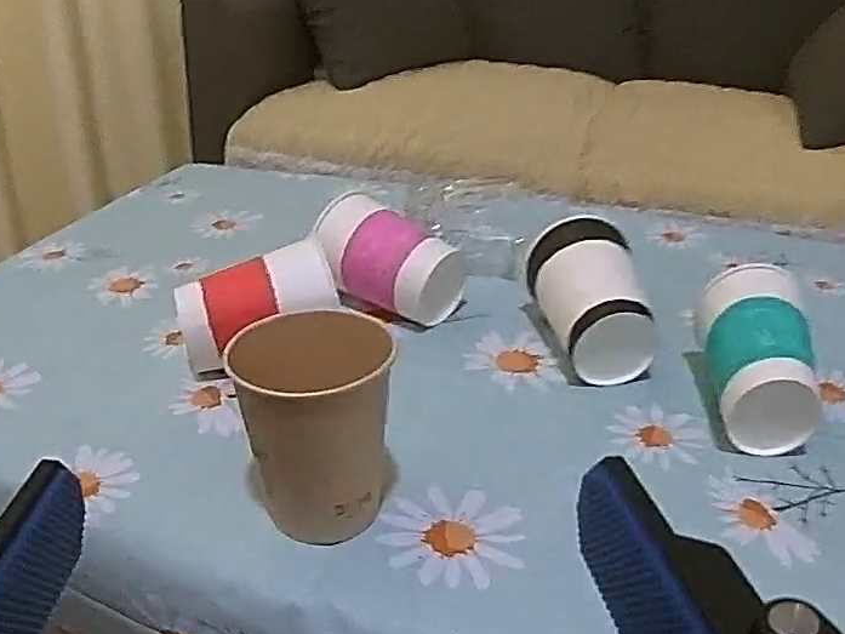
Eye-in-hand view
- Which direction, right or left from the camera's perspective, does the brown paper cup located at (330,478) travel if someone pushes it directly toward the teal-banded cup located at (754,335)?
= right
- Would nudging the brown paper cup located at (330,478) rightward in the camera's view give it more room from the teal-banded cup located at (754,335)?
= no
